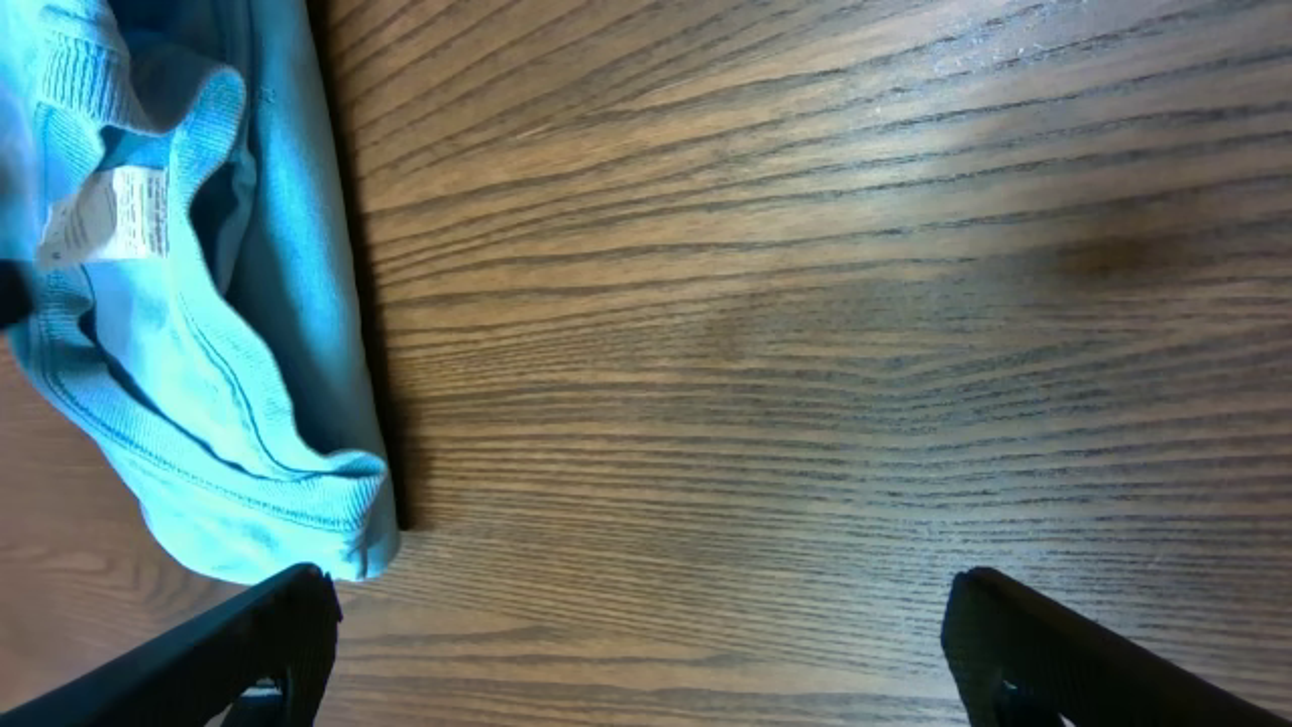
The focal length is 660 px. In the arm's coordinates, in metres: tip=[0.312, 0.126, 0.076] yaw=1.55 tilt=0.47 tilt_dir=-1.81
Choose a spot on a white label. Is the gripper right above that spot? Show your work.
White label: at (105, 225)
Where the gripper would land: (790, 400)
Gap right in the image ≈ -0.188 m
Gap up in the image ≈ 0.039 m
Image right, in the arm's axes = (cos(yaw), sin(yaw)) = (cos(1.55), sin(1.55)) = (0.021, 1.000)
Image up, in the arm's axes = (-sin(yaw), cos(yaw)) = (-1.000, 0.021)
Move = gap right · image right + gap up · image up = -0.188 · (0.021, 1.000) + 0.039 · (-1.000, 0.021) = (-0.043, -0.187) m
New position = tip + move = (0.312, 0.126) + (-0.043, -0.187) = (0.269, -0.061) m
Distance to move = √((-0.043)² + (-0.187)²) = 0.192 m
Lined up (within 0.02 m)? 0.192 ≥ 0.02, so no
